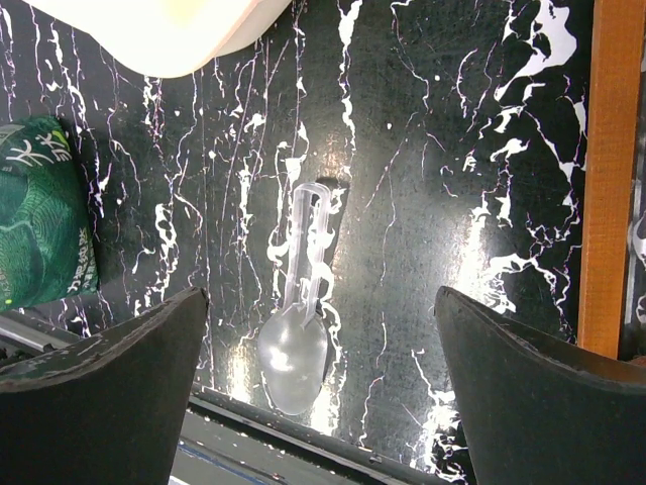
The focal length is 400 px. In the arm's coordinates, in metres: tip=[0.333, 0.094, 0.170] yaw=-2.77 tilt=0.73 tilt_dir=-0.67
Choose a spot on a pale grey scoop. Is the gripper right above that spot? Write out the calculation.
Pale grey scoop: pixel (293, 338)
Going straight down, the gripper lands at: (414, 221)
Offset right in the picture: about -0.088 m
Offset up in the picture: about -0.098 m
Picture right, in the arm's axes = (cos(yaw), sin(yaw)) = (cos(-2.77), sin(-2.77)) = (-0.932, -0.363)
Picture up, in the arm's axes = (-sin(yaw), cos(yaw)) = (0.363, -0.932)
Move = offset right * picture right + offset up * picture up = -0.088 * (-0.932, -0.363) + (-0.098) * (0.363, -0.932) = (0.046, 0.123) m
New position = tip + move = (0.333, 0.094) + (0.046, 0.123) = (0.379, 0.217) m
Length of the move = sqrt(0.046^2 + 0.123^2) = 0.131 m
Lined up (within 0.02 m)? 0.131 >= 0.02, so no
